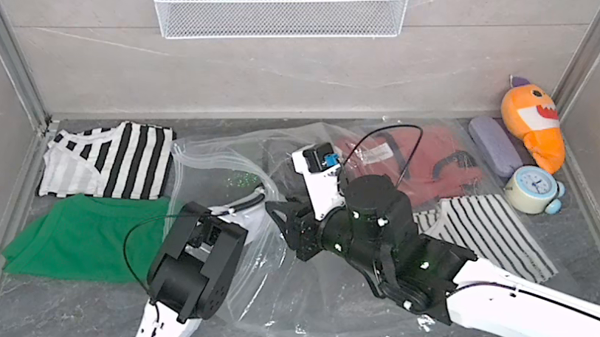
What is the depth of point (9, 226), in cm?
110.8
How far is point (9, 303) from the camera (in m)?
0.95
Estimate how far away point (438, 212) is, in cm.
105.2
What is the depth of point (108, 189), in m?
1.09
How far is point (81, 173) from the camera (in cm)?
112.5
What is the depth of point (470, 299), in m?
0.54
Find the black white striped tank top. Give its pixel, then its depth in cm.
(128, 158), 114.3 cm
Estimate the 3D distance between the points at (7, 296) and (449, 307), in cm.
77.0
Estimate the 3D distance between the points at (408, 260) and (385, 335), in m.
0.34
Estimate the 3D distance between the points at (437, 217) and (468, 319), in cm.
51.0
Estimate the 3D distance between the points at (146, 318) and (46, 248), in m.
0.41
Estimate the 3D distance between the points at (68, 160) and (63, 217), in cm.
15.9
